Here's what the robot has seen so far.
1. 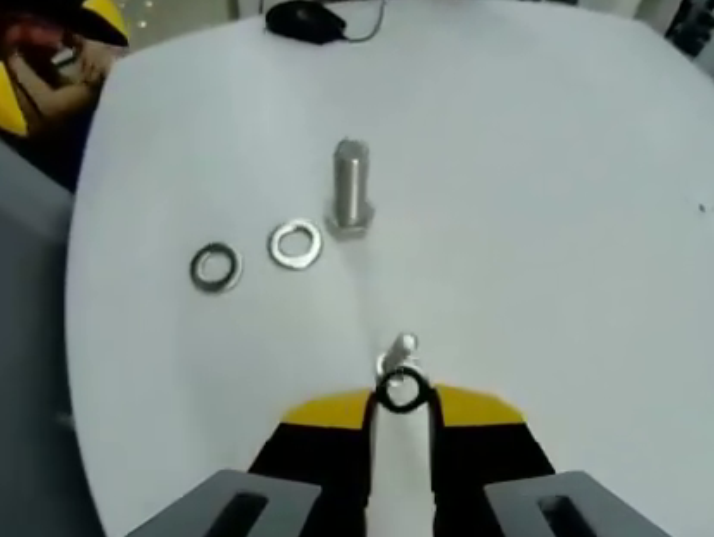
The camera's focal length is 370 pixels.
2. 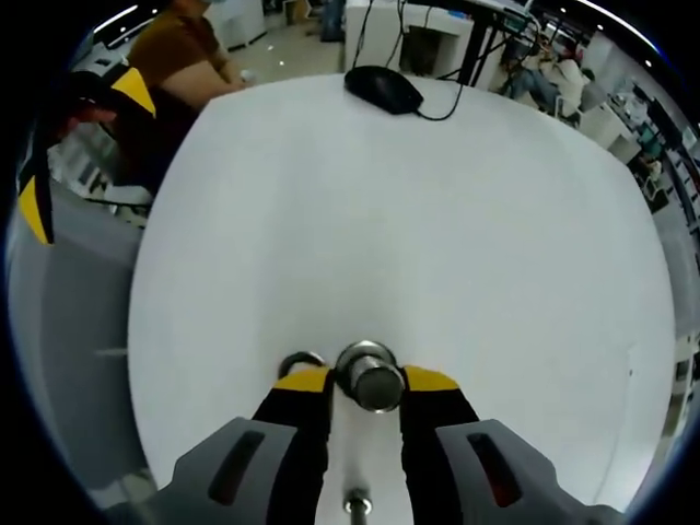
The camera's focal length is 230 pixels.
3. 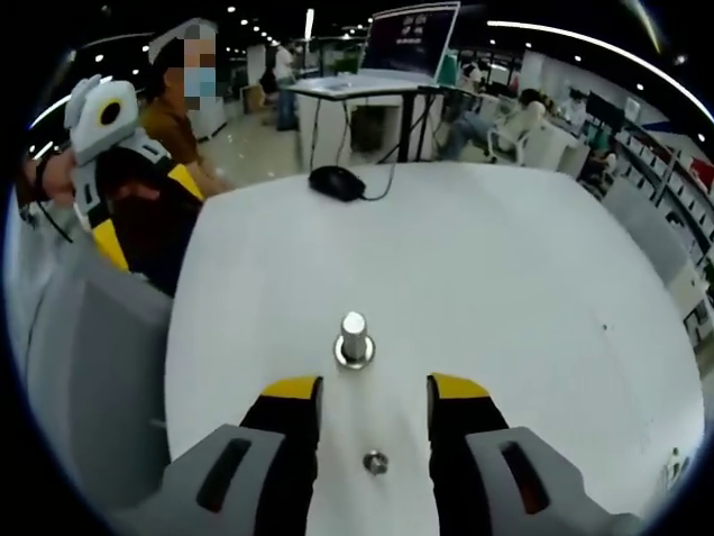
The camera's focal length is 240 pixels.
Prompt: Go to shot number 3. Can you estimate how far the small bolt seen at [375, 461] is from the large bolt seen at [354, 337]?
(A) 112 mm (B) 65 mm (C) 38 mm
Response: (A)

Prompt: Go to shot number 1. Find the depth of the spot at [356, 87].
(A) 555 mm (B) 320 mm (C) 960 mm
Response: (B)

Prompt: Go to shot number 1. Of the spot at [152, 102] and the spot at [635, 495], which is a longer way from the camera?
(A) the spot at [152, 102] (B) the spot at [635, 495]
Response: (A)

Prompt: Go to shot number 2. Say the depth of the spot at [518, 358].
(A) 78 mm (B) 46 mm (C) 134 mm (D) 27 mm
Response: (C)

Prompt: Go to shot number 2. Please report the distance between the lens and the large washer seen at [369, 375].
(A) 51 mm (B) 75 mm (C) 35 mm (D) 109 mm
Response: (B)

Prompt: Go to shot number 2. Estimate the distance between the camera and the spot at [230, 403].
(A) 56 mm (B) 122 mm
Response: (B)

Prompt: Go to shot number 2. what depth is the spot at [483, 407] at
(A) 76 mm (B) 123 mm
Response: (B)

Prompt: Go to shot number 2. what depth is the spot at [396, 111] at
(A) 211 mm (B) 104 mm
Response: (A)

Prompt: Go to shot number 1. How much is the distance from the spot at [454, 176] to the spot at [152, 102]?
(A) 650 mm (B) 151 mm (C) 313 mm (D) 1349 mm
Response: (C)

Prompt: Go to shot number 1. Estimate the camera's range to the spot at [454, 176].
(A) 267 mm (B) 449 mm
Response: (A)

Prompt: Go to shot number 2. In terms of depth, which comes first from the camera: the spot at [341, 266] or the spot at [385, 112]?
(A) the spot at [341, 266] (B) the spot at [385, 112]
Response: (A)

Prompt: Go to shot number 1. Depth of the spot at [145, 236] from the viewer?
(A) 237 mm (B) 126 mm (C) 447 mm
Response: (A)

